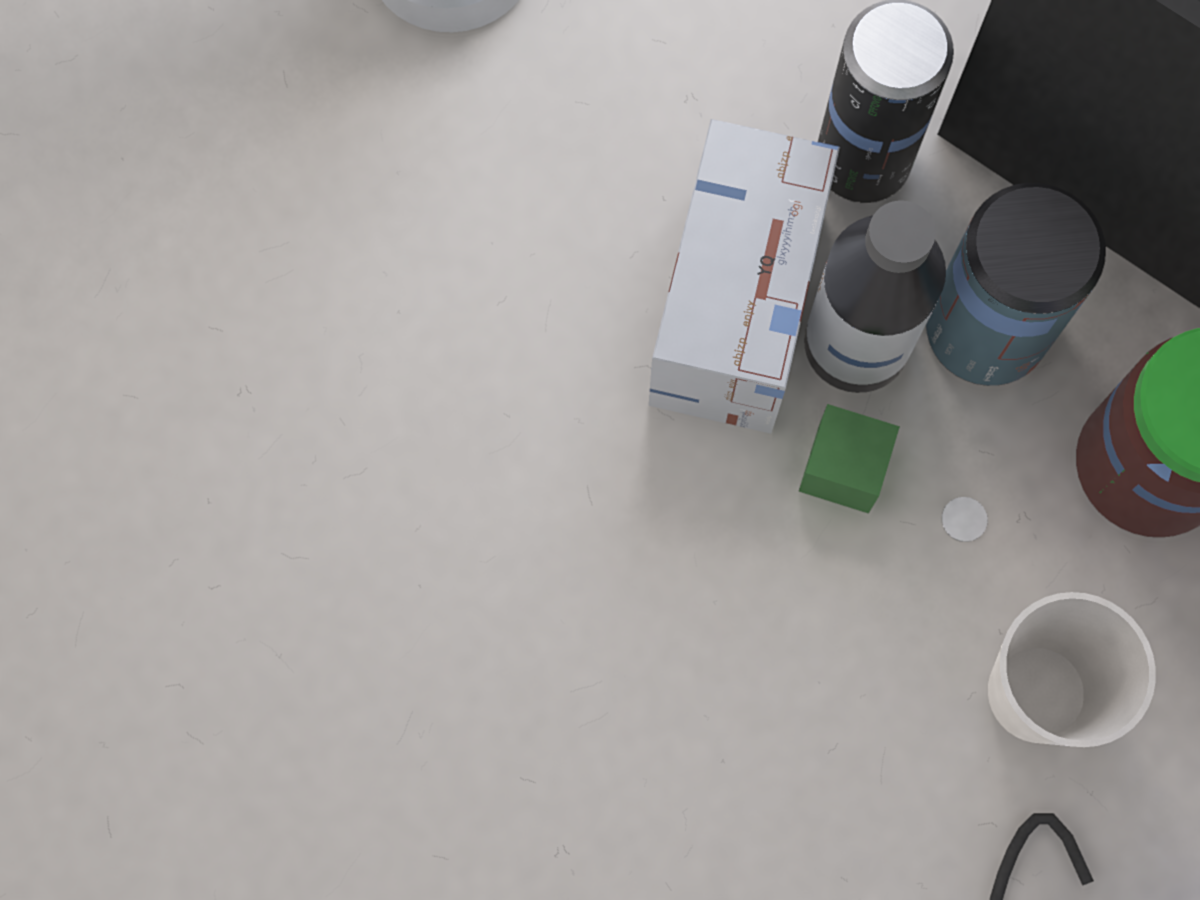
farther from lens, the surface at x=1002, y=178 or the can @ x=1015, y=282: The surface at x=1002, y=178.
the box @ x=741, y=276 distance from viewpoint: 35.6 inches.
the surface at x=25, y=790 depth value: 36.1 inches.
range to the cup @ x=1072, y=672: 36.5 inches.
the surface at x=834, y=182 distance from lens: 38.8 inches.
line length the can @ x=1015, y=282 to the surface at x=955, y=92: 5.9 inches.
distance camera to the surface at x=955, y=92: 37.8 inches.
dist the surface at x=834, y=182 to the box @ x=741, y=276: 4.5 inches.
